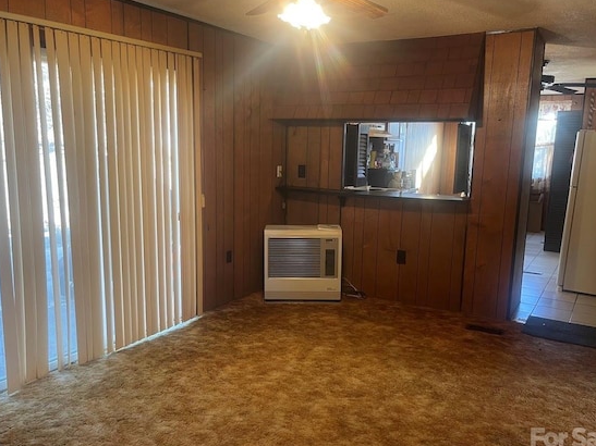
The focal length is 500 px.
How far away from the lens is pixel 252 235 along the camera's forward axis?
4683 millimetres

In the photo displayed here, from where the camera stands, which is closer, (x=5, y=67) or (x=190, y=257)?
(x=5, y=67)

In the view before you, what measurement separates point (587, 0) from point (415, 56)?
1446mm

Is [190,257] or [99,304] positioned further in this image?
[190,257]

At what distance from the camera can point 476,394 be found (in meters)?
2.89

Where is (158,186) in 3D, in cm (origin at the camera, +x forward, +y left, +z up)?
(353, 99, 26)

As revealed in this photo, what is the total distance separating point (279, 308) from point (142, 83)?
2147 mm

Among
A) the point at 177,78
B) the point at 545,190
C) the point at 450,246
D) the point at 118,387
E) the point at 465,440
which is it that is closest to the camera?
the point at 465,440

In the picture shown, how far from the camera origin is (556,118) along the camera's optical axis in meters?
7.49

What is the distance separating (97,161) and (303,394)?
1894 millimetres

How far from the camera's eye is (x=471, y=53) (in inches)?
159

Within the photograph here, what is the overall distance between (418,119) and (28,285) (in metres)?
3.17

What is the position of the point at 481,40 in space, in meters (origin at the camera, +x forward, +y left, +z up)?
(3.97, -1.45, 1.45)

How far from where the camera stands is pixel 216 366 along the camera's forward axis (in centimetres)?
318

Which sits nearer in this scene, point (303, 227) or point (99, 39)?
point (99, 39)

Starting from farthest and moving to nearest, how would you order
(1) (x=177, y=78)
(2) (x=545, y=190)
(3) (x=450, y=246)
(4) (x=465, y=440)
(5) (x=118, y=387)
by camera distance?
1. (2) (x=545, y=190)
2. (3) (x=450, y=246)
3. (1) (x=177, y=78)
4. (5) (x=118, y=387)
5. (4) (x=465, y=440)

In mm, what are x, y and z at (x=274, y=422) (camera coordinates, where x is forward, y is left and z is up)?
(2552, 124, -1036)

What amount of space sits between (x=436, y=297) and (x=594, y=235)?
1.88 meters

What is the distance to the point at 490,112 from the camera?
13.1 ft

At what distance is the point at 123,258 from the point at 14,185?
2.82 feet

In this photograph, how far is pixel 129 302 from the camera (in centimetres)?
340

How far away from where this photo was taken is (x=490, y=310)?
4.17m

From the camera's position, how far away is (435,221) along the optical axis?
173 inches
